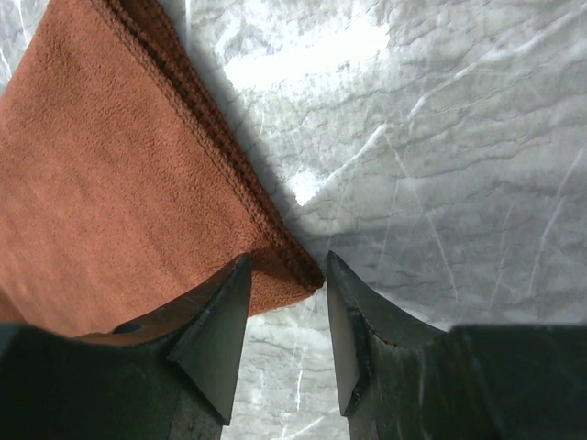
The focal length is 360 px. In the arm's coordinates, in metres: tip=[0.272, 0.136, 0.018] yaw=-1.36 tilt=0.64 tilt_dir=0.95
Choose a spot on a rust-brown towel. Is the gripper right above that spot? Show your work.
Rust-brown towel: at (133, 194)
Where the gripper would land: (291, 259)
Gap right in the image ~ -0.084 m
Gap up in the image ~ 0.017 m
Image right, in the arm's axes = (cos(yaw), sin(yaw)) = (cos(-1.36), sin(-1.36)) = (0.209, -0.978)
Image up, in the arm's axes = (-sin(yaw), cos(yaw)) = (0.978, 0.209)
Move = gap right * image right + gap up * image up = -0.084 * (0.209, -0.978) + 0.017 * (0.978, 0.209) = (-0.001, 0.086) m
New position = tip + move = (0.272, 0.136) + (-0.001, 0.086) = (0.271, 0.222) m
Distance to move = sqrt((-0.001)**2 + 0.086**2) = 0.086 m
Lined up (within 0.02 m)? 0.086 >= 0.02, so no
